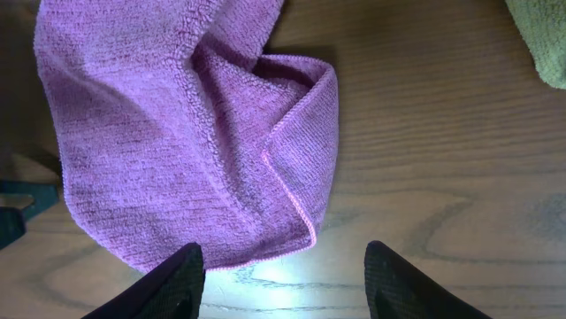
the green cloth at (539, 14) relative to the jaws, all three axes please
Give it in centimeters.

15.6 cm to the right, 7.8 cm up, 12.2 cm forward

